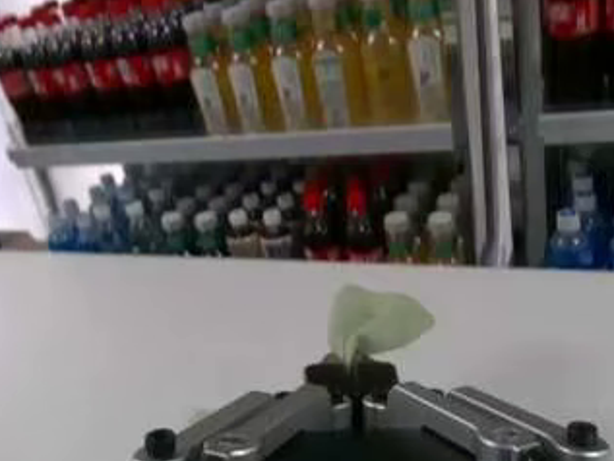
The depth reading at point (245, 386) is 33.1 cm.
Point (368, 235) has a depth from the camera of 101.9 cm.
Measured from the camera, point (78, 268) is 50.4 cm away.
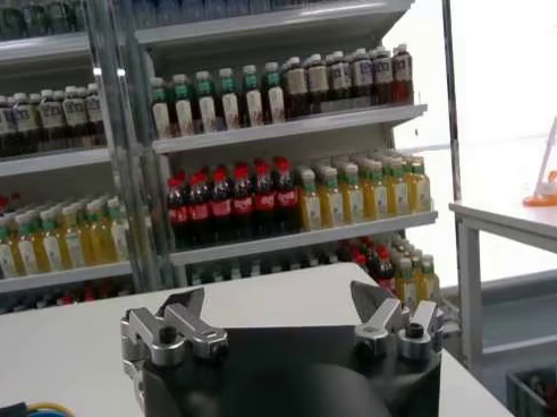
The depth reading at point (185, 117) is 119.3 cm.
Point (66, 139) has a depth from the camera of 117.8 cm.
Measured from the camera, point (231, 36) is 127.1 cm away.
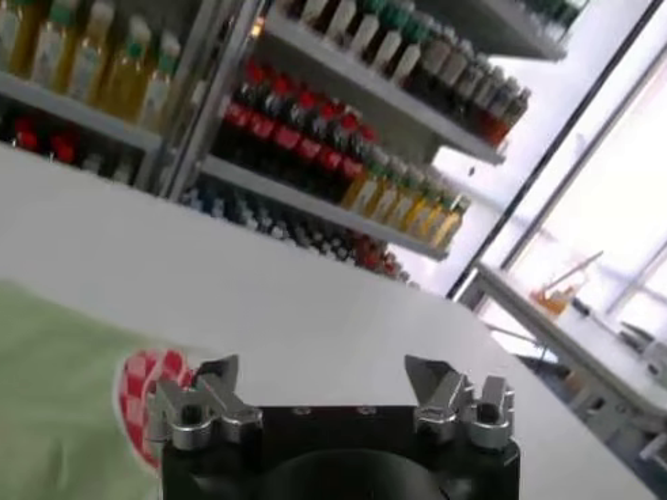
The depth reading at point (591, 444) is 62.3 cm.
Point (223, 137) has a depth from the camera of 109.0 cm.
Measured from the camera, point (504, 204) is 232.0 cm away.
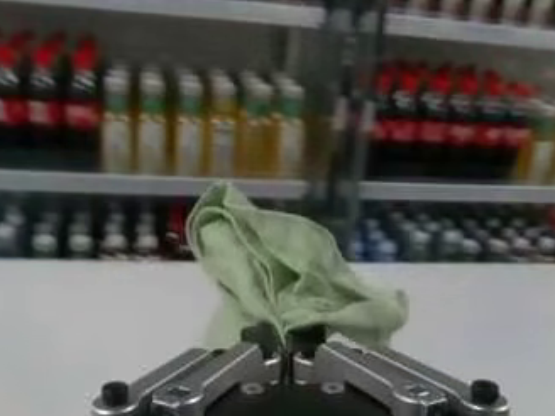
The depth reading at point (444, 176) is 133.4 cm.
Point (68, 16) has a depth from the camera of 130.0 cm.
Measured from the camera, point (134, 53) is 137.3 cm away.
